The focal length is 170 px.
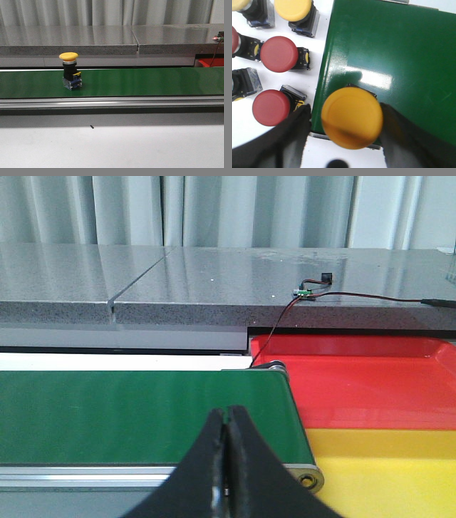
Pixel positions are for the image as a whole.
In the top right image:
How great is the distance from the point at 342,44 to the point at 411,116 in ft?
0.339

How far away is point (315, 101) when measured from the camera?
0.602 ft

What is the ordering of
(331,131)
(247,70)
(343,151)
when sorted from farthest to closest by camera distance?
(343,151) → (247,70) → (331,131)

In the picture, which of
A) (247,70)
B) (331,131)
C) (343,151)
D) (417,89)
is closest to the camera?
(331,131)

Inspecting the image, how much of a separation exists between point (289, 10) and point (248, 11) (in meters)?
0.061

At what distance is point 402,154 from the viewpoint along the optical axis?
0.085 meters

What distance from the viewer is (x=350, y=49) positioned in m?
0.182

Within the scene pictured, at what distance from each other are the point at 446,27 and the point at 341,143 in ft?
0.528

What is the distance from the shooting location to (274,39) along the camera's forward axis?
17.6 centimetres

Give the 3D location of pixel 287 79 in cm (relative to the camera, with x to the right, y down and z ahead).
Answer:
(-8.4, 0.5, 25.3)

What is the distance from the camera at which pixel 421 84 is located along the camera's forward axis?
18.0 cm

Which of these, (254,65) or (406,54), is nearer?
(406,54)

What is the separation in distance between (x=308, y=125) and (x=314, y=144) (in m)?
0.149

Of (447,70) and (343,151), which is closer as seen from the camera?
(447,70)

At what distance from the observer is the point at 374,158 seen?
0.250 meters

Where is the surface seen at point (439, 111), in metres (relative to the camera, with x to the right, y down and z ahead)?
(0.098, 0.037, 0.179)

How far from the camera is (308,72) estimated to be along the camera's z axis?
25.2 cm

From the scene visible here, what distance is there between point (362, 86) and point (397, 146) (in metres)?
0.094

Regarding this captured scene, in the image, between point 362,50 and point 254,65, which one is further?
point 254,65

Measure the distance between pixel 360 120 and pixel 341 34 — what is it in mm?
107

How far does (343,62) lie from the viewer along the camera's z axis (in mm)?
182

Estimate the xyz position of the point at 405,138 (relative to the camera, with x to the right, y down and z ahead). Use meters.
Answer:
(0.029, 0.030, 0.083)

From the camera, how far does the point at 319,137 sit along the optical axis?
0.179 meters
